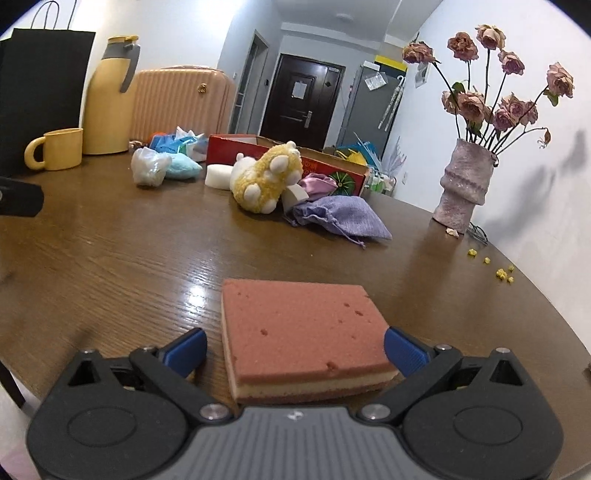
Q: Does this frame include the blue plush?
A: No.
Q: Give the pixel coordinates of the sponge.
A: (298, 324)
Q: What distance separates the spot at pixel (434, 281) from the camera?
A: 32.7cm.
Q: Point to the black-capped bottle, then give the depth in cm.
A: No black-capped bottle in this image.
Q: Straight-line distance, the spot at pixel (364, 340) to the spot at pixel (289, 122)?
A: 503.8cm.
